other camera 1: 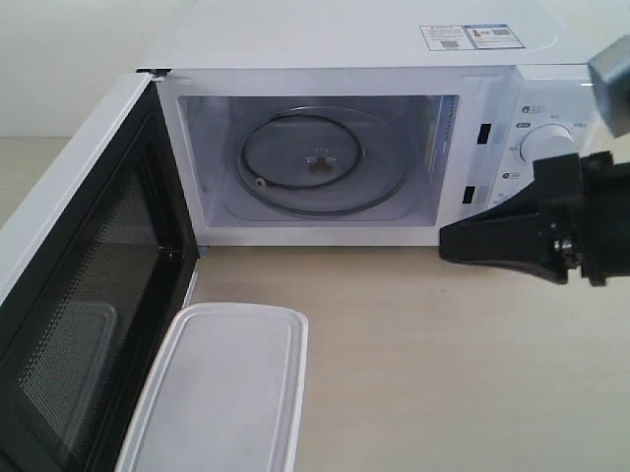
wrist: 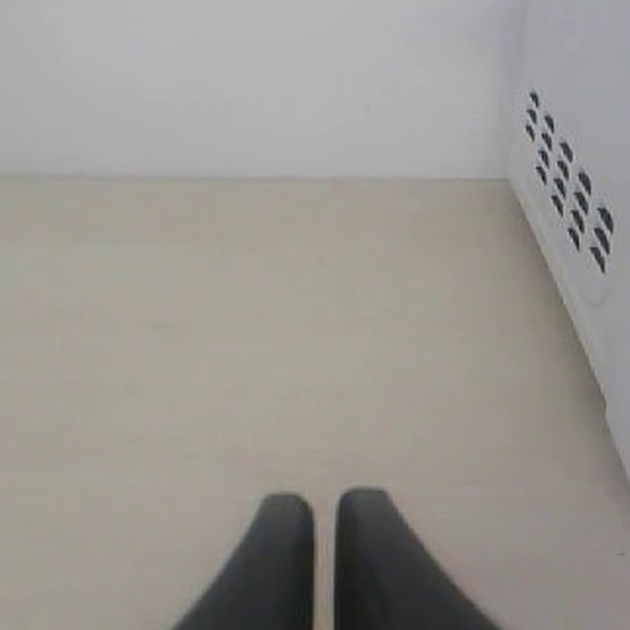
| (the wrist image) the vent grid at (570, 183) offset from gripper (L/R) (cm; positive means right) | +11.5 |
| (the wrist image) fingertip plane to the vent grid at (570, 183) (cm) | 36.0 |
